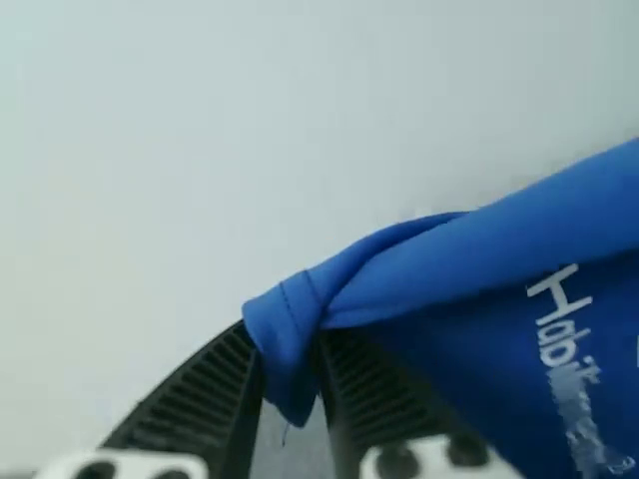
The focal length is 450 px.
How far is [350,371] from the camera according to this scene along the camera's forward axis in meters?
0.101

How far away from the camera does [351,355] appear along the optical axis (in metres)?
0.107

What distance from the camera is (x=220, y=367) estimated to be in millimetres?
101

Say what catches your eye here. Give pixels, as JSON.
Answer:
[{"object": "blue shirt", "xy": [479, 270]}]

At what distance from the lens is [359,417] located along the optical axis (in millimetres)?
87

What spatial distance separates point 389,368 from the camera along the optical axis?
0.331ft
